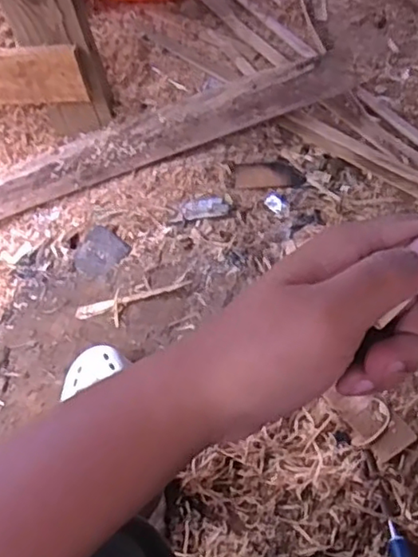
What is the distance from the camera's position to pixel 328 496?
2.299 feet

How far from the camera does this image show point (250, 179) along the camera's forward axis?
1058 millimetres

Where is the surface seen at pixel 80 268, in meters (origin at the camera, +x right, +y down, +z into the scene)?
(-0.206, -0.014, 1.032)

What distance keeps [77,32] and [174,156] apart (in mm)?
256

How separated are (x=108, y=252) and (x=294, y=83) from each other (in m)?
0.430

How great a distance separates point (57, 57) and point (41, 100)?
0.503 ft

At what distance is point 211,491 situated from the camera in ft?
2.410

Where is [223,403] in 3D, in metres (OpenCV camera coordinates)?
(0.006, 0.048, 0.235)

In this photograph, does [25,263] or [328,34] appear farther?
[328,34]

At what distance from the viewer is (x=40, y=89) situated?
3.849 ft

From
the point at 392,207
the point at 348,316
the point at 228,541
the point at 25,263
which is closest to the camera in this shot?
the point at 348,316

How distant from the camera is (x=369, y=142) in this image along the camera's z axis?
105.7cm

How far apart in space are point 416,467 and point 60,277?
0.633 m

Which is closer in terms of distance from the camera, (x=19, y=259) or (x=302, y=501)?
(x=302, y=501)

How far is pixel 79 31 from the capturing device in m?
1.100

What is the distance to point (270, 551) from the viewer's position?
682 millimetres

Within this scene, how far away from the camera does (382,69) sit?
4.004ft

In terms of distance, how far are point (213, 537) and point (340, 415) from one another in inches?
8.39

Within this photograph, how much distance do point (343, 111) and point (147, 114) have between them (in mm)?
360

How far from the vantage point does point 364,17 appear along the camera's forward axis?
133.9cm

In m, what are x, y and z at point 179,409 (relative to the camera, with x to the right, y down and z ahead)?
(-0.011, 0.052, 0.244)

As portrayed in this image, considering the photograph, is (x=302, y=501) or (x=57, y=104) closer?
(x=302, y=501)

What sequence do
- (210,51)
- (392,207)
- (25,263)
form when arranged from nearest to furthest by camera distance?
(392,207) < (25,263) < (210,51)
